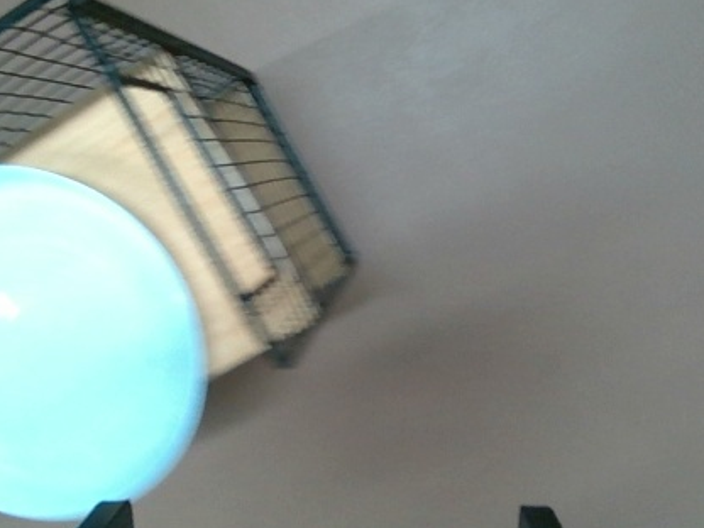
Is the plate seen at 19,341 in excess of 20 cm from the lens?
Yes.
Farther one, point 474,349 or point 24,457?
Point 474,349.
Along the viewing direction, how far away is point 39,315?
30.9 cm.
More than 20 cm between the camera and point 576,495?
Yes.
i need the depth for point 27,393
31.5 cm.
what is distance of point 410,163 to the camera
45.2 cm.
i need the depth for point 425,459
48.4 cm.
